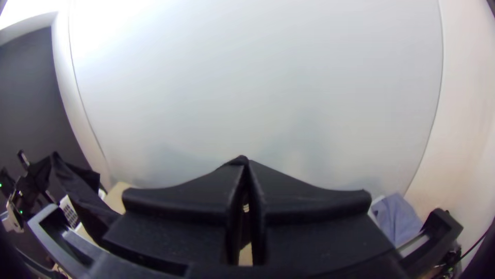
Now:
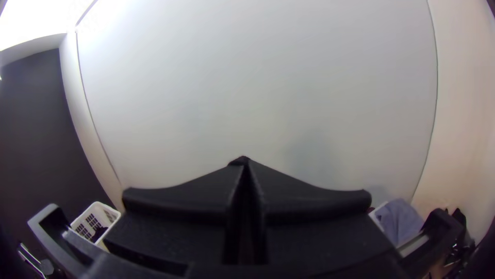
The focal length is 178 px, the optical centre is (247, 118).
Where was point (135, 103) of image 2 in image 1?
[123, 80]
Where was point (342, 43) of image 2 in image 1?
[346, 25]
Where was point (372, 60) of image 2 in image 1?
[377, 47]
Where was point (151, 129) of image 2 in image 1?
[138, 108]
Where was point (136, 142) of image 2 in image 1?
[123, 121]
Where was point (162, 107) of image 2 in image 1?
[149, 84]
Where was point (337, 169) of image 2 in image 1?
[332, 159]
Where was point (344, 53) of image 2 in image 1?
[348, 36]
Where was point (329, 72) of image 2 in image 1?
[330, 54]
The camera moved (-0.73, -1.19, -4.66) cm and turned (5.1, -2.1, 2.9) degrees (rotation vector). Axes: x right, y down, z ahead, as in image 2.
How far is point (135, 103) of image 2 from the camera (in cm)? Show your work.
In image 1: (123, 80)
Lens distortion: too large to triangulate
Estimated depth: about 70.8 cm
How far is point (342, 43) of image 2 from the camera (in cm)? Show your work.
In image 1: (346, 25)
Lens distortion: too large to triangulate
Estimated depth: about 44.7 cm
